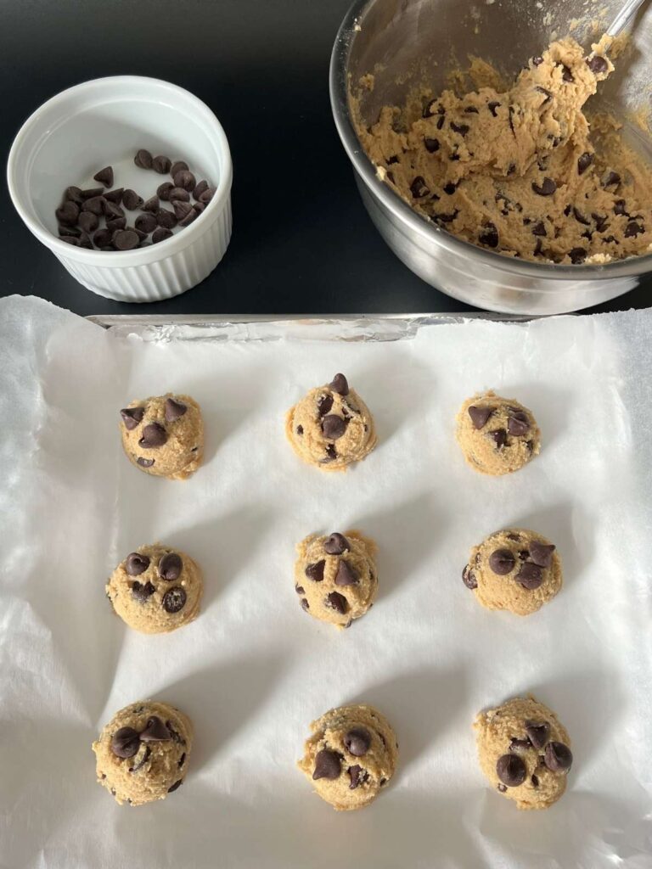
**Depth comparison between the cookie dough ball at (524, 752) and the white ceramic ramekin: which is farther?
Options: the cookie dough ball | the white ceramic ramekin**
the white ceramic ramekin

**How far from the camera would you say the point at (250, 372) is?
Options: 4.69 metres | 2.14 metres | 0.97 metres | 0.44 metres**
0.44 metres

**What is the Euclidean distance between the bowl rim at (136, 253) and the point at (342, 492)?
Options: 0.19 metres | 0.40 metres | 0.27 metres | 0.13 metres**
0.13 metres

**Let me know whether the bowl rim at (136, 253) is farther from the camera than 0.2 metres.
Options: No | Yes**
Yes

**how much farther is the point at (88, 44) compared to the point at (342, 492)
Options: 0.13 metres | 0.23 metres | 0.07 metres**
0.07 metres

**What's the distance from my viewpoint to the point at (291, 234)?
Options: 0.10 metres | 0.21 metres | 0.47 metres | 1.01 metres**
0.47 metres

